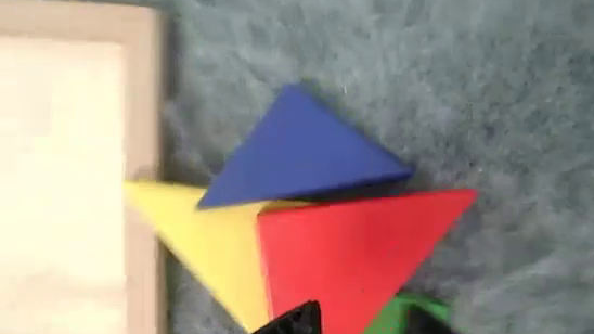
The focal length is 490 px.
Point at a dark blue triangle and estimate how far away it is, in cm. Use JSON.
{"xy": [299, 153], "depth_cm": 15.7}
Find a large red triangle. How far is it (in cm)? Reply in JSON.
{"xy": [345, 256], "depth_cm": 15.4}
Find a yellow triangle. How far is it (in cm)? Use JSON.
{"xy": [212, 241], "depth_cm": 15.9}
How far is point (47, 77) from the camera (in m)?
0.157
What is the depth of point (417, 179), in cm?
16.8
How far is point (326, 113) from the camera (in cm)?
15.8
